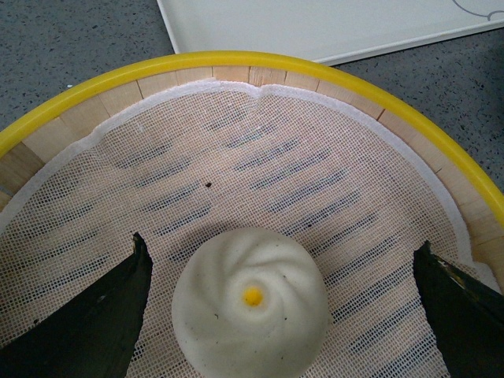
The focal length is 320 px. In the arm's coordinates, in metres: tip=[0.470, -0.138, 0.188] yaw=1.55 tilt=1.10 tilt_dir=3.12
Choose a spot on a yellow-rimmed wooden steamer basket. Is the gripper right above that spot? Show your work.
Yellow-rimmed wooden steamer basket: pixel (67, 118)
Going straight down, the gripper lands at: (278, 264)
Offset right in the picture ≈ -0.085 m
Offset up in the picture ≈ 0.057 m
Picture right, in the arm's axes = (cos(yaw), sin(yaw)) = (cos(1.55), sin(1.55)) = (0.021, 1.000)
Picture up, in the arm's axes = (-sin(yaw), cos(yaw)) = (-1.000, 0.021)
Move = offset right × picture right + offset up × picture up = -0.085 × (0.021, 1.000) + 0.057 × (-1.000, 0.021) = (-0.059, -0.084) m
Target = tip + move = (0.470, -0.138) + (-0.059, -0.084) = (0.411, -0.222) m
Distance to move = √((-0.059)² + (-0.084)²) = 0.103 m
Lined up (within 0.02 m)? 0.103 ≥ 0.02, so no
